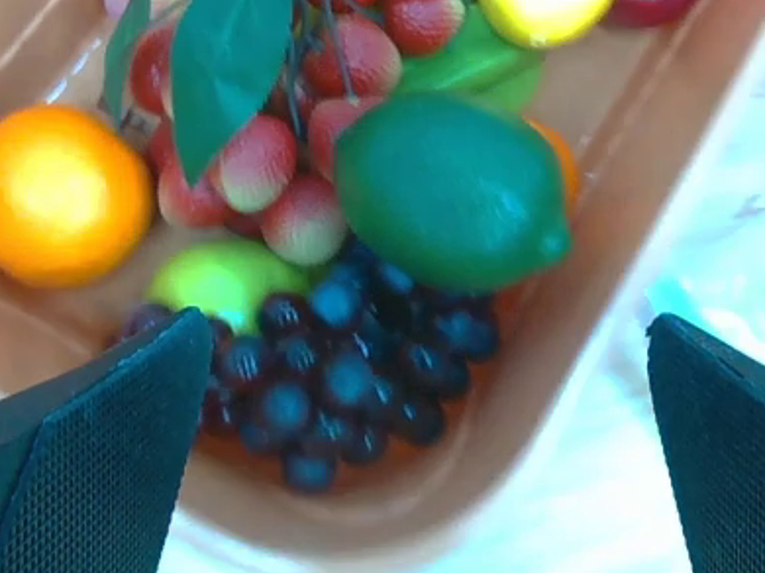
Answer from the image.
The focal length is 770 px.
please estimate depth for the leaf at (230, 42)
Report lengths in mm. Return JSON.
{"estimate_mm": 247}
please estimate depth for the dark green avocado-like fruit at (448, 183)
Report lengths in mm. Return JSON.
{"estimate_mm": 242}
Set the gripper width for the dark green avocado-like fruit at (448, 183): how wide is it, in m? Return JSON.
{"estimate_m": 0.076}
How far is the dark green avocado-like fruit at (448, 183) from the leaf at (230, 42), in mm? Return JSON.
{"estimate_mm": 84}
